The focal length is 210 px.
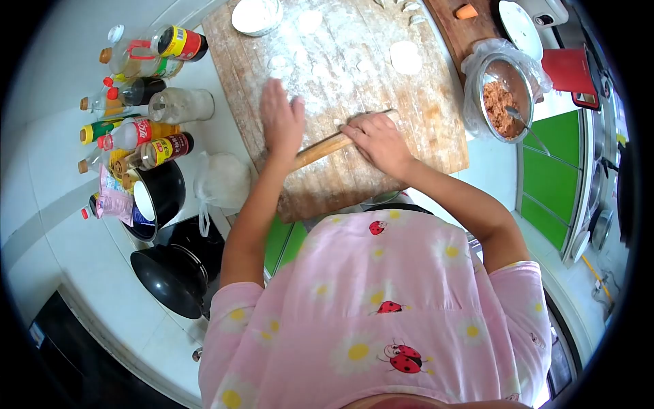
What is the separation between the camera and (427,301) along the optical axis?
0.177m

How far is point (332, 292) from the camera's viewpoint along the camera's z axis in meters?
0.219

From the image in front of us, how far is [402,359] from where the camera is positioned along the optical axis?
0.129 meters

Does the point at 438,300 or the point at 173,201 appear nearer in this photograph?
the point at 438,300

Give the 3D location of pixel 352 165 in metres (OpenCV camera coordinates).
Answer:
(0.080, -0.062, 0.437)

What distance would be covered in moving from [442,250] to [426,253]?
2.4cm

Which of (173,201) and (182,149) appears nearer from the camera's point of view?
(182,149)

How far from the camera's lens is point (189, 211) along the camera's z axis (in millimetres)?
560

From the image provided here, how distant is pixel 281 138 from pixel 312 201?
168 millimetres

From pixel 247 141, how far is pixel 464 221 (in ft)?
1.502

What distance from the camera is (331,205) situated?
1.567ft

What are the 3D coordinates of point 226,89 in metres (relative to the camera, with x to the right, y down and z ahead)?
(-0.200, -0.236, 0.398)

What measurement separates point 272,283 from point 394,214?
224 mm

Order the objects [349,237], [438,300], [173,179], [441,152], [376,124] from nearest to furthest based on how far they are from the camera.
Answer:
[438,300]
[349,237]
[376,124]
[441,152]
[173,179]

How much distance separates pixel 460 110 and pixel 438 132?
0.082 meters

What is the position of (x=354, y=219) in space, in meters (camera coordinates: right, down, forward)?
(0.063, 0.040, 0.332)

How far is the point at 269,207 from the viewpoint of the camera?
36.0 centimetres

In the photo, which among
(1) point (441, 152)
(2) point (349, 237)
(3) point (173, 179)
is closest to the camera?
(2) point (349, 237)

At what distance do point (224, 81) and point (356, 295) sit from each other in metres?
0.479

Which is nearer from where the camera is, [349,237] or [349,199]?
[349,237]

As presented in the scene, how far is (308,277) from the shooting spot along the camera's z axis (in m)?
0.234

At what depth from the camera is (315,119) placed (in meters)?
0.409

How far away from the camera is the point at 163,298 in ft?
1.784
